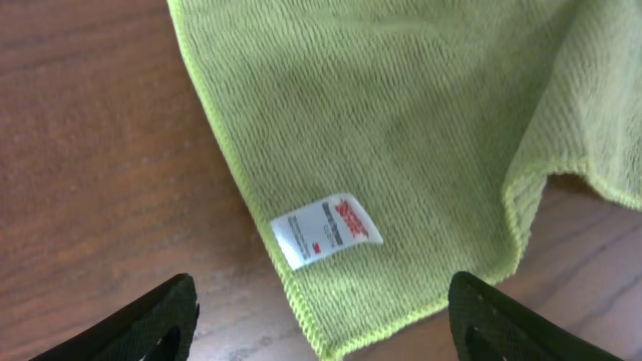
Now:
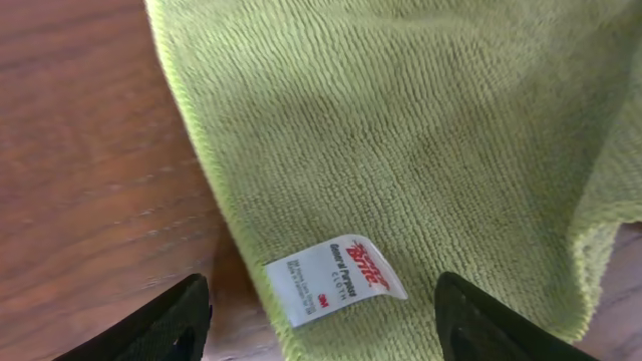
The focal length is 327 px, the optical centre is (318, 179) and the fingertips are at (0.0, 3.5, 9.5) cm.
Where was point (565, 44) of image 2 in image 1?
[508, 43]
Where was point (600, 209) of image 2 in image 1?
[522, 166]
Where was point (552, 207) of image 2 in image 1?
[497, 173]
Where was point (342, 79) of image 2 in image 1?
[330, 70]
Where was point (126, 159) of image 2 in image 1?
[154, 137]
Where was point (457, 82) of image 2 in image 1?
[422, 73]
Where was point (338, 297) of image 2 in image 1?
[328, 245]
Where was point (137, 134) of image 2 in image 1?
[163, 116]
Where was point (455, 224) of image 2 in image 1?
[421, 186]
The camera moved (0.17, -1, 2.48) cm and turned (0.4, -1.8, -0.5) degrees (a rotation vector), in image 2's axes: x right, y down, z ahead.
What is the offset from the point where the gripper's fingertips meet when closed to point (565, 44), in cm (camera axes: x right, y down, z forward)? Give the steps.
Same point in image 1: (508, 43)
Lens distortion: small
Corrected for the turn = (508, 43) rotated by (-0.4, 1.8, 0.5) degrees = (523, 45)
Disparity in x = 523 - 565 = -42 px
Pixels from centre = 523 - 318 = 205 px
Depth = (focal length * move right - pixels from centre * move ahead) / disparity = (327 * 0.17 - 205 * 2.48) / (-42) = (55.59 - 508.4) / (-42) = -452.81 / (-42) = 10.8 cm
Right of the camera = (x - centre x) * depth / focal length = (565 - 318) * 10.8 / 327 = 8.2 cm
Down from the camera = (y - centre y) * depth / focal length = (44 - 179) * 10.8 / 327 = -4.5 cm
Offset = (right, down, depth) - fingertips = (8.2, -4.5, 10.8) - (0.0, 3.5, 9.5) = (8.2, -8.0, 1.3) cm
Is that point where the fingertips would close? no
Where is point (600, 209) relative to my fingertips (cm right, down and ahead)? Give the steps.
Same point in image 1: (522, 166)
Lens distortion: small
Corrected for the turn = (522, 166) rotated by (-0.4, 1.8, 0.5) degrees = (537, 170)
Disparity in x = 537 - 600 = -63 px
Pixels from centre = 537 - 318 = 219 px
Depth = (focal length * move right - pixels from centre * move ahead) / disparity = (327 * 0.17 - 219 * 2.48) / (-63) = (55.59 - 543.12) / (-63) = -487.53 / (-63) = 7.7 cm
Right of the camera = (x - centre x) * depth / focal length = (600 - 318) * 7.7 / 327 = 6.6 cm
Down from the camera = (y - centre y) * depth / focal length = (209 - 179) * 7.7 / 327 = 0.7 cm
Offset = (right, down, depth) - fingertips = (6.6, 0.7, 7.7) - (0.0, 3.5, 9.5) = (6.6, -2.8, -1.8) cm
Is that point where the fingertips would close? no
